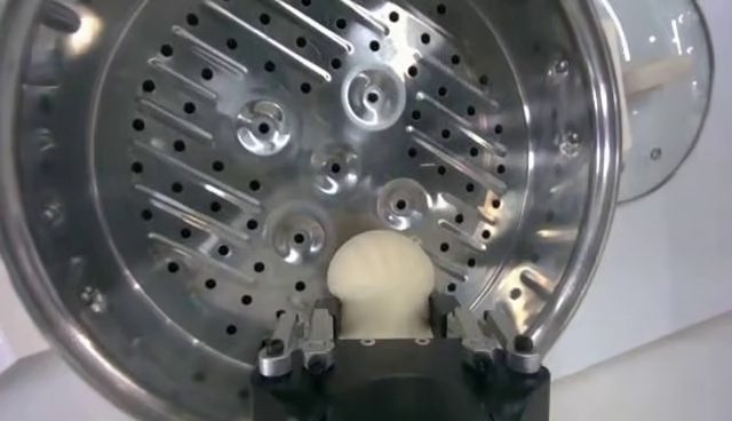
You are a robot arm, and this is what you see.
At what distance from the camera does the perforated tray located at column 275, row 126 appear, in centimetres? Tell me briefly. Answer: The perforated tray located at column 275, row 126 sits 23.3 cm from the camera.
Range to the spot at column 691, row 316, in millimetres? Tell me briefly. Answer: The distance from the camera to the spot at column 691, row 316 is 508 mm.
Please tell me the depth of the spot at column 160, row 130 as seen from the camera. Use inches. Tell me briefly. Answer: The estimated depth of the spot at column 160, row 130 from the camera is 8.7 in.
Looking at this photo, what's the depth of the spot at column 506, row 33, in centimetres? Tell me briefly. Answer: The camera is separated from the spot at column 506, row 33 by 24.1 cm.
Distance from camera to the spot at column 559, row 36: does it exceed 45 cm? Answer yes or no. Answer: No
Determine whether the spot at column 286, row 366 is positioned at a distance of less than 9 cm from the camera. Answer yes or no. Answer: No
